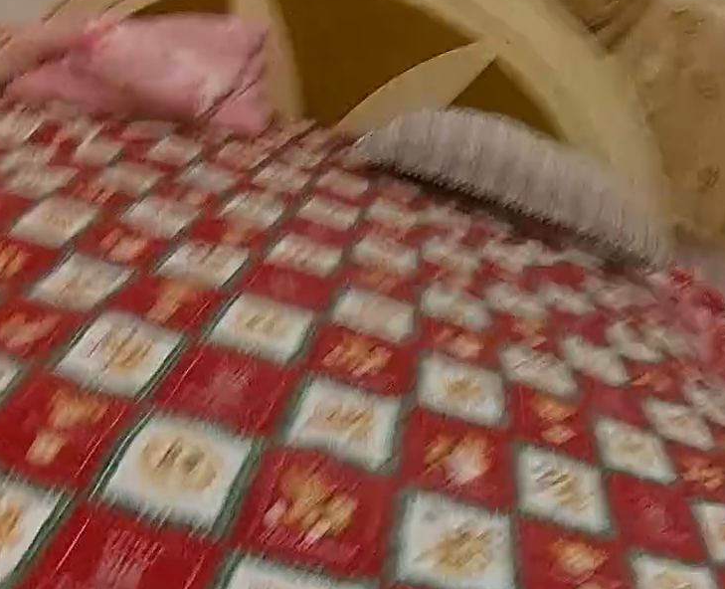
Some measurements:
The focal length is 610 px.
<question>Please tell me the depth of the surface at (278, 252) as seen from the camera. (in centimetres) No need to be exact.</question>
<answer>The surface at (278, 252) sits about 67 centimetres away.</answer>
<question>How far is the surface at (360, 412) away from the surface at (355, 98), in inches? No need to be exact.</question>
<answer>About 42 inches, straight-line.</answer>
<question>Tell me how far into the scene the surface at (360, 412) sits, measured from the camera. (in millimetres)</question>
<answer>The depth is 449 millimetres.</answer>
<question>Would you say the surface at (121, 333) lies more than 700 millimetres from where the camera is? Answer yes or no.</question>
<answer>no</answer>
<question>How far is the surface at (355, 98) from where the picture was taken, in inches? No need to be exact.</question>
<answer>54 inches from the camera.</answer>
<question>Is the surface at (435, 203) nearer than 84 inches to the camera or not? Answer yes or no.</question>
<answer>yes</answer>
